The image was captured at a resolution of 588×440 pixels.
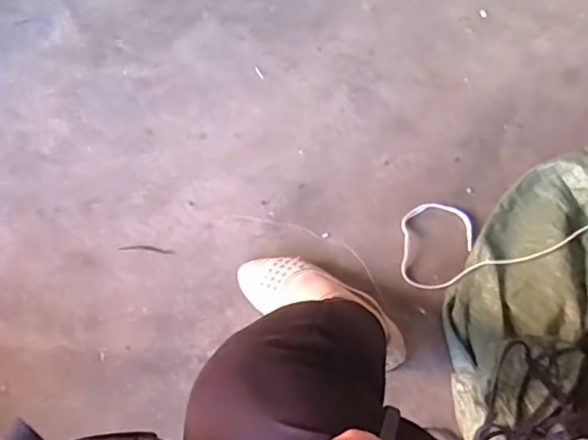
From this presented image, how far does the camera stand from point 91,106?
94.3 cm

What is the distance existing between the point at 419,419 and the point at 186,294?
1.178 ft

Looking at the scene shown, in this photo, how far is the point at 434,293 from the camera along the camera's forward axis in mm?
792

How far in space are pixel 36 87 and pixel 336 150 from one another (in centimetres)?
53.3

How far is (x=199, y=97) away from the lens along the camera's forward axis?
37.50 inches

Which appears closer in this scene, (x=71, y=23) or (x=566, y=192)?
(x=566, y=192)

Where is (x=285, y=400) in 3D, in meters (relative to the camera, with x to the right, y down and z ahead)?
(-0.005, 0.102, 0.314)

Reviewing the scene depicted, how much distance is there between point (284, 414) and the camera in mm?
309

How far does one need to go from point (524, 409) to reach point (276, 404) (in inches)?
18.81

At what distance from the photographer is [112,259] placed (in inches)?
32.45

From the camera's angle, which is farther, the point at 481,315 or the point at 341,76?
the point at 341,76

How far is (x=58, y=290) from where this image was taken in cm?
80.7

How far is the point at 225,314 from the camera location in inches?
30.36

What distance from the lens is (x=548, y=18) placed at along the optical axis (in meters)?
1.028

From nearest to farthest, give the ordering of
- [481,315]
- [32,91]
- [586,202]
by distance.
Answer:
[481,315]
[586,202]
[32,91]

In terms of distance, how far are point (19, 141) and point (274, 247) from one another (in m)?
0.472

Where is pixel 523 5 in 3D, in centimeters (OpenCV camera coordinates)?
(42.1, -39.4, 103.6)

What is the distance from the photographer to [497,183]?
0.887 metres

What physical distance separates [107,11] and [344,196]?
0.586 metres

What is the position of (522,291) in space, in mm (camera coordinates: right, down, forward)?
(310, 98, 767)

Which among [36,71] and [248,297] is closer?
[248,297]

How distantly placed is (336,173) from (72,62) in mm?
515

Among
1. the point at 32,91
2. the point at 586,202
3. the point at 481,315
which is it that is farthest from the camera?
the point at 32,91
